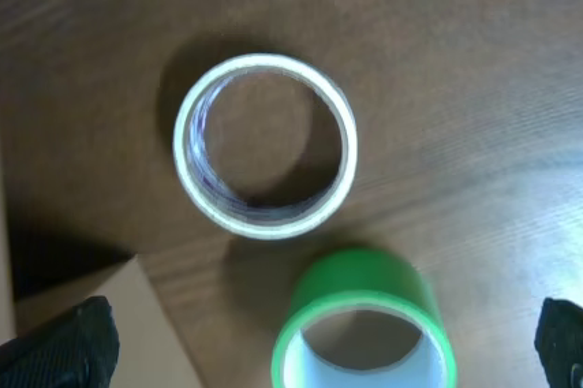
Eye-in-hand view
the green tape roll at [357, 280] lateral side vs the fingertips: right
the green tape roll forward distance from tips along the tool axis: 3.9 inches
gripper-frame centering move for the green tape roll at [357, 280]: right: 0.5 inches; down: 2.9 inches
